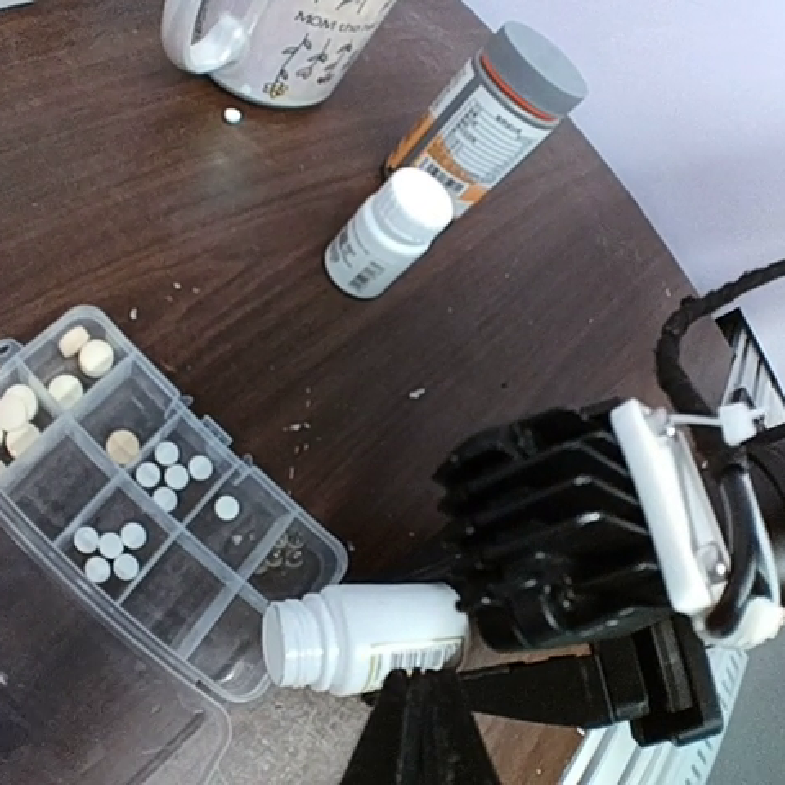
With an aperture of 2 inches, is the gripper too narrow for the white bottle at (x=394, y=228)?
No

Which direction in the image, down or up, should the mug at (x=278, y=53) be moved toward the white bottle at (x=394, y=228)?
down

